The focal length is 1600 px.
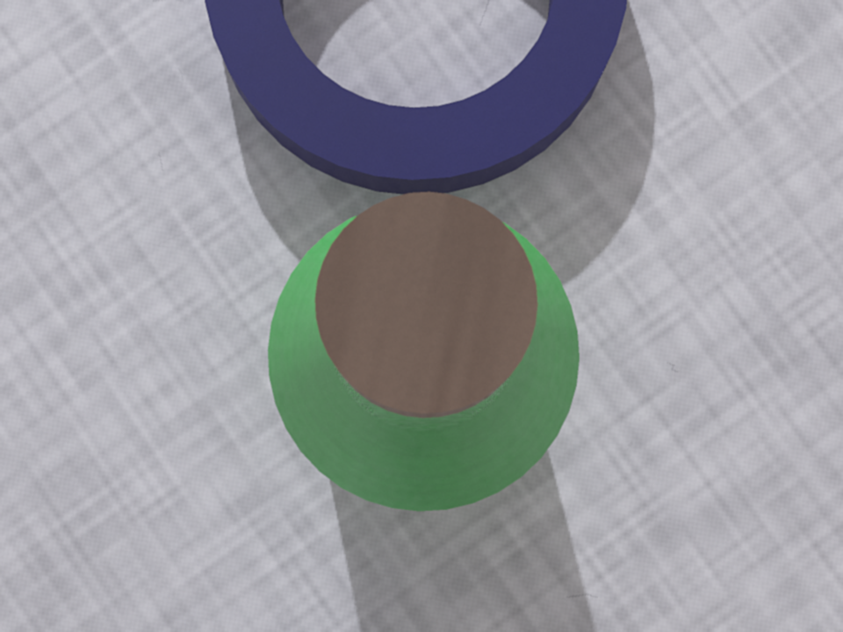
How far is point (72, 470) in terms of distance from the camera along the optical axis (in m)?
0.443

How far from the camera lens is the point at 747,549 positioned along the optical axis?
0.442 meters

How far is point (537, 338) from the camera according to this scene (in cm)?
28.0

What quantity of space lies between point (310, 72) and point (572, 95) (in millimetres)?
70

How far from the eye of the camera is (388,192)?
0.451 meters

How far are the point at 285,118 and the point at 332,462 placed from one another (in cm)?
15.5

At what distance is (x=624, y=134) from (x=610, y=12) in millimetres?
38

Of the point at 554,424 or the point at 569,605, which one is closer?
the point at 554,424

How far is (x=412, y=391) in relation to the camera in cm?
21.5

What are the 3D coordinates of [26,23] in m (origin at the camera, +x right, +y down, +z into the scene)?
(-0.112, -0.083, 0.456)

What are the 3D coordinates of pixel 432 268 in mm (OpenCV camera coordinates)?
(1, -6, 216)

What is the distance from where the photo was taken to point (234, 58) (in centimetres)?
43.0

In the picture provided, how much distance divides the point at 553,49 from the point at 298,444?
6.64 inches

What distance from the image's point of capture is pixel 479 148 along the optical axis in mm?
428

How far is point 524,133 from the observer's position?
429mm

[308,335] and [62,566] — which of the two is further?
[62,566]
